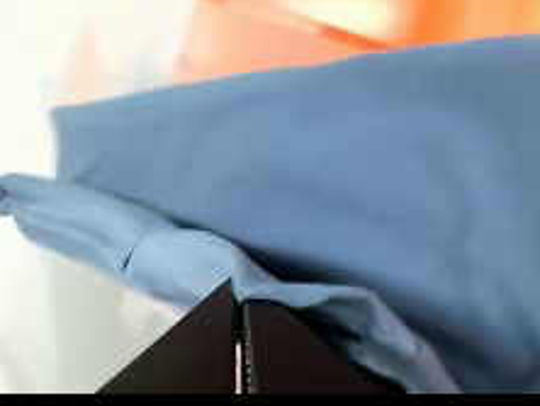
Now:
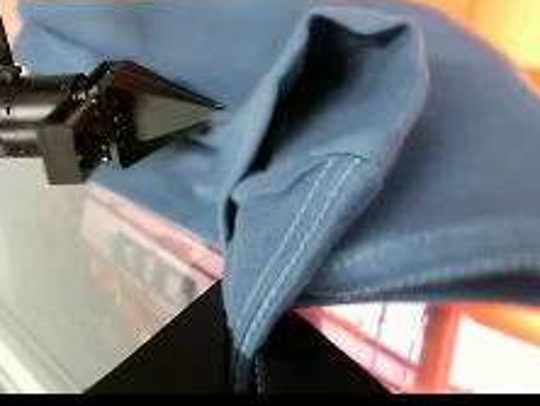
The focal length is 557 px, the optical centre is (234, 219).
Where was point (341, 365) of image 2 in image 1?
on the gripper
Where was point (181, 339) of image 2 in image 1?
on the gripper
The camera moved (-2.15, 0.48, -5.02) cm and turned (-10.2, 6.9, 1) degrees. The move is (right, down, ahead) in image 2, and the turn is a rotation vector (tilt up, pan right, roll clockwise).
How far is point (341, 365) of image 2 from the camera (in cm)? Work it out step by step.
Same point in image 1: it moves with the camera, so can't triangulate
Depth ≈ 13.4 cm
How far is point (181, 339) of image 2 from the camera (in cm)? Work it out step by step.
Same point in image 1: it moves with the camera, so can't triangulate
Depth ≈ 14.4 cm
